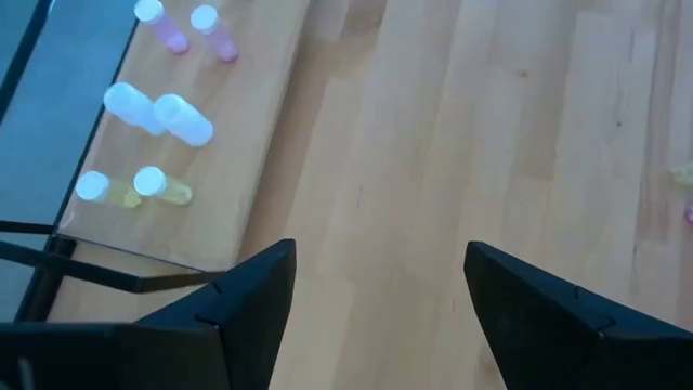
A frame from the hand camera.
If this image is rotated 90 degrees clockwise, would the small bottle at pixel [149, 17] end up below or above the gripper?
above
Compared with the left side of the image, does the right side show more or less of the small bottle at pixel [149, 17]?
less
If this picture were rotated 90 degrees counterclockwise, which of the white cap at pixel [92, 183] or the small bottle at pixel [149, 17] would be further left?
the small bottle
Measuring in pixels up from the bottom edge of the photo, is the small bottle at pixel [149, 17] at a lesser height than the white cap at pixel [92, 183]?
no
